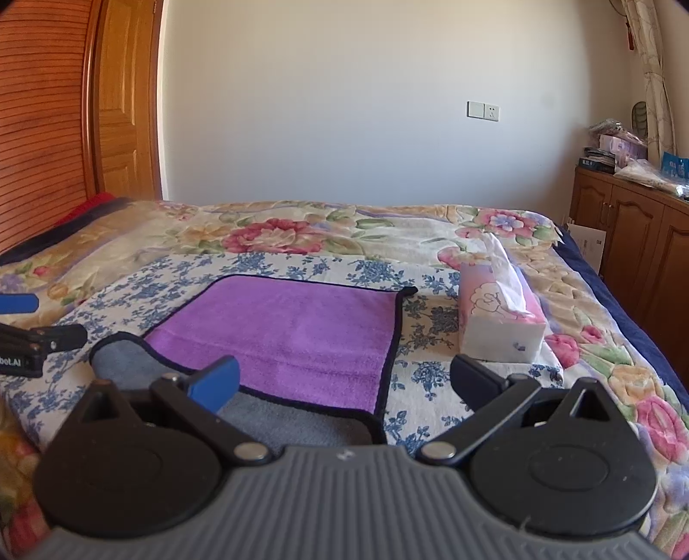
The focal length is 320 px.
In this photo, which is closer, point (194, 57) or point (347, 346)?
point (347, 346)

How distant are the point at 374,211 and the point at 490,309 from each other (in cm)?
60.8

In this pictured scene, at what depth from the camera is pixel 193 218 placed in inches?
33.78

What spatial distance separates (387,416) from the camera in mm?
239

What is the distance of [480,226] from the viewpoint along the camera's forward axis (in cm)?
78.5

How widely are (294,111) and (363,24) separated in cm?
59.5

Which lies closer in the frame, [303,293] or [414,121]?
[303,293]

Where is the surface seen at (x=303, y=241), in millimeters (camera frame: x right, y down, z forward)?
(-95, -92, 696)

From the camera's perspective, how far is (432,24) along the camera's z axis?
1.15 meters

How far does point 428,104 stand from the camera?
134.5 centimetres

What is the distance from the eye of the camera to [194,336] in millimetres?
321

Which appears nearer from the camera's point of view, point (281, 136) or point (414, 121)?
point (414, 121)

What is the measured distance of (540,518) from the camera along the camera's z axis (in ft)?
0.11

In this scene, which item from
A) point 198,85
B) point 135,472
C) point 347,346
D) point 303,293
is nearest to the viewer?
point 135,472

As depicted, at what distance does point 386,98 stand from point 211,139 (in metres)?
1.00

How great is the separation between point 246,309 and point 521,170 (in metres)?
1.55

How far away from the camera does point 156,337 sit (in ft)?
1.01

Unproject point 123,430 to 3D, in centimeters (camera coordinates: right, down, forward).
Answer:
(-5.0, 3.3, 5.3)

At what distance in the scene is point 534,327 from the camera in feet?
0.89

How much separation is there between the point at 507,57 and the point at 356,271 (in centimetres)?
149.8

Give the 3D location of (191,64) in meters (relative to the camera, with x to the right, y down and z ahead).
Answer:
(-0.915, -1.287, 1.389)

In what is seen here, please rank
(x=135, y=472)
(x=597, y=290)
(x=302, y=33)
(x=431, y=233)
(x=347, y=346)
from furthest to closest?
(x=302, y=33)
(x=431, y=233)
(x=597, y=290)
(x=347, y=346)
(x=135, y=472)

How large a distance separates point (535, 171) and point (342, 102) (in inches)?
41.38
